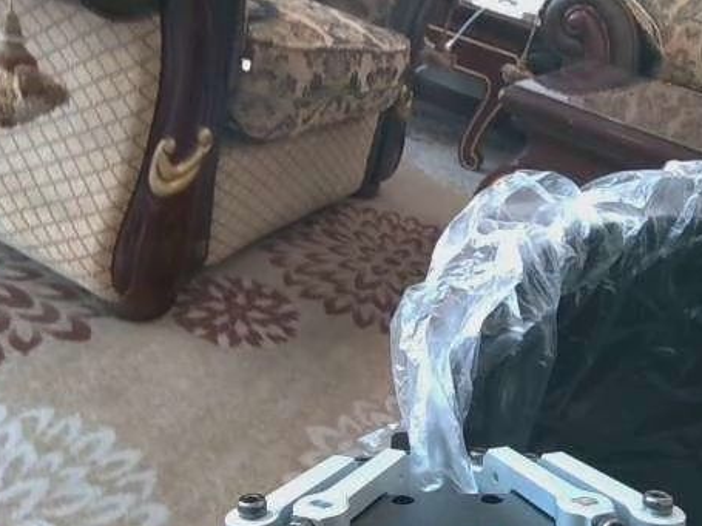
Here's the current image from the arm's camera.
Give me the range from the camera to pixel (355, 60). Maybe 1.106 metres.
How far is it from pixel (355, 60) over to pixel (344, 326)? Just about 0.474 metres.
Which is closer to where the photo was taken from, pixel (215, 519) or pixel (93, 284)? Should be pixel (215, 519).
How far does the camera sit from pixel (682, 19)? It's about 2.072 metres away.
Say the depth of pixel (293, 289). Estimated at 1.179 metres.
